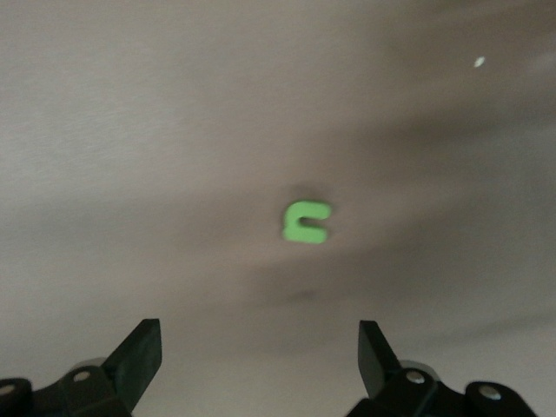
For the hand to aim right at the small green letter, up or down according to its camera?
up
Quick one: is the small green letter leftward of the tool tip? (Y/N)
N
find the forward offset of the small green letter from the fingertips along the gripper's pointing direction
[meters] Number only.
0.030
